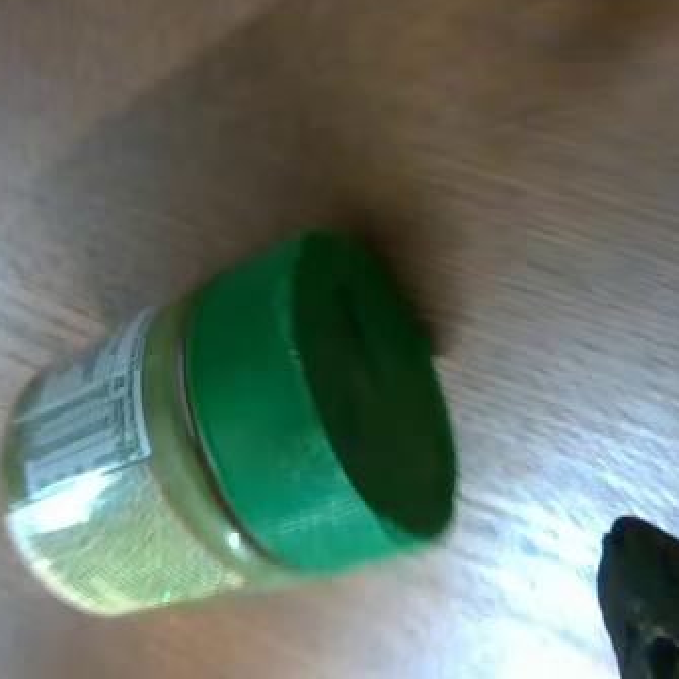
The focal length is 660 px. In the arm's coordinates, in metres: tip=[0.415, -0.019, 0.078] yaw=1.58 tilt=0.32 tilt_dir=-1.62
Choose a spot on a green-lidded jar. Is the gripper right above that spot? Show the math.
Green-lidded jar: pixel (230, 457)
Spot straight below the gripper: (297, 473)
Offset right in the picture ≈ -0.012 m
Offset up in the picture ≈ 0.001 m
Picture right, in the arm's axes = (cos(yaw), sin(yaw)) = (cos(1.58), sin(1.58)) = (-0.009, 1.000)
Picture up, in the arm's axes = (-sin(yaw), cos(yaw)) = (-1.000, -0.009)
Move = offset right × picture right + offset up × picture up = -0.012 × (-0.009, 1.000) + 0.001 × (-1.000, -0.009) = (-0.001, -0.012) m
New position = tip + move = (0.415, -0.019) + (-0.001, -0.012) = (0.414, -0.031) m
Length of the move = √((-0.001)² + (-0.012)²) = 0.012 m
Lined up (within 0.02 m)? 0.012 < 0.02, so yes
